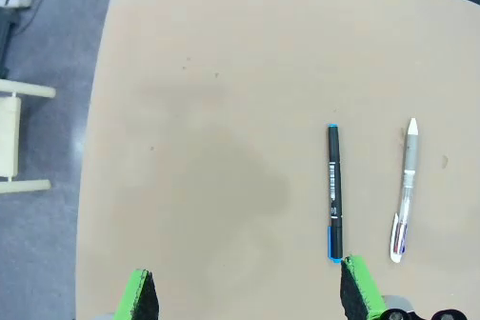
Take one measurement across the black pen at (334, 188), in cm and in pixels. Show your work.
Real size ≈ 13.2 cm
Endpoints: (334, 125), (335, 262)
Size in the image = √((335 − 334)² + (262 − 125)²) = 137 px
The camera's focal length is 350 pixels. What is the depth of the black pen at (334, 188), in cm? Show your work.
Depth = focal length × real size ÷ size in the image = 350 × 13.2 ÷ 137 = 33.7 cm
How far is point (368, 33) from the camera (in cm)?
30.3
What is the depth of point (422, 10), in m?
0.294
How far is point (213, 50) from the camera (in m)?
0.319
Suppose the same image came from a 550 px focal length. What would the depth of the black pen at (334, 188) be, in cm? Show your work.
Depth = focal length × real size ÷ size in the image = 550 × 13.2 ÷ 137 = 53.0 cm
